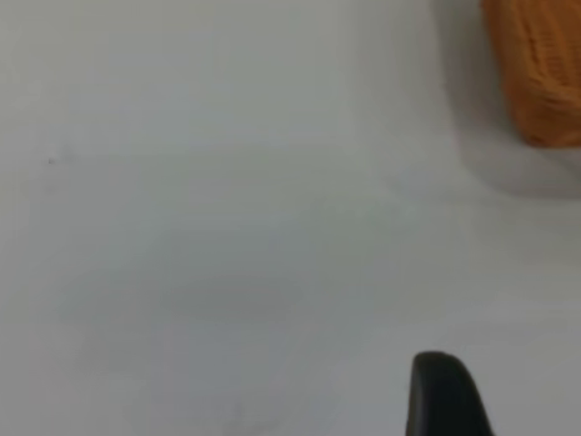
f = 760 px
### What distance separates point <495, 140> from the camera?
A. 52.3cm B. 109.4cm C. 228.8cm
A.

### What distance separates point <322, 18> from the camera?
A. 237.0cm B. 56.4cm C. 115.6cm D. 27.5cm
B.

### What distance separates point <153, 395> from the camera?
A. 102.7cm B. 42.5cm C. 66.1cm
B.

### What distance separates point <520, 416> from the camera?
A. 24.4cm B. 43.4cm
B.

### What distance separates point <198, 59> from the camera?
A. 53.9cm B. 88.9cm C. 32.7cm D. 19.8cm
A.

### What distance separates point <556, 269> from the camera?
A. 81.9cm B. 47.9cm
B.

